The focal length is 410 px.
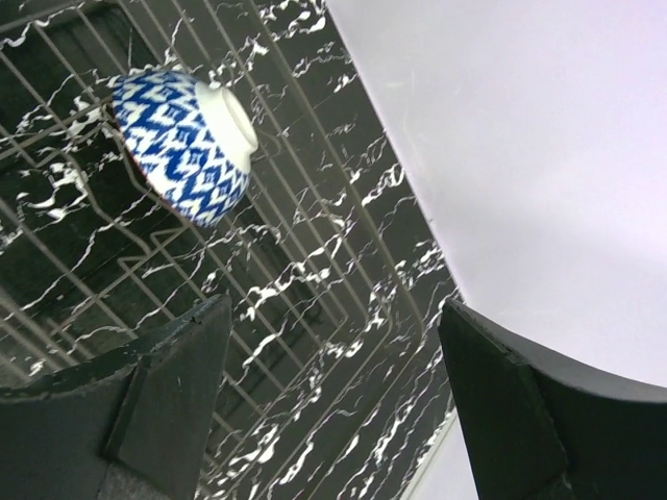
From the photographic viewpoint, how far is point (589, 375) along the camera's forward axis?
79 mm

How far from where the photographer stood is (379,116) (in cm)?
50.3

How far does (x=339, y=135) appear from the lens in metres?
0.47

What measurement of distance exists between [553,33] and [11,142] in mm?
414

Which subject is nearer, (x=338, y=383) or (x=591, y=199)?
(x=591, y=199)

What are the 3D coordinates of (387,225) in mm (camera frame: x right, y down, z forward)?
(64, -37, 526)

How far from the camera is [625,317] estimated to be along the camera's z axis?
47.1 cm

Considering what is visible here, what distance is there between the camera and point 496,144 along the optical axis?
0.43m

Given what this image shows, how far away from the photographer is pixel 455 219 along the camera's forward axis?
547 mm

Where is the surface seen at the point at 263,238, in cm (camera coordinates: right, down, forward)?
(-7.5, -1.7, 41.3)

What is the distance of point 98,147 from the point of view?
314 millimetres

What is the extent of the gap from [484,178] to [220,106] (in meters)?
0.32

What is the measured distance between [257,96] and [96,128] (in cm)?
14.9

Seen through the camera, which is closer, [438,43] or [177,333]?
[177,333]

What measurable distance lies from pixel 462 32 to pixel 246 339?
1.166ft

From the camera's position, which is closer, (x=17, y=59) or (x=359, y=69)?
(x=17, y=59)

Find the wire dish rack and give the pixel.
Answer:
(313, 240)

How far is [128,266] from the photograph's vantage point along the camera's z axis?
1.098 ft
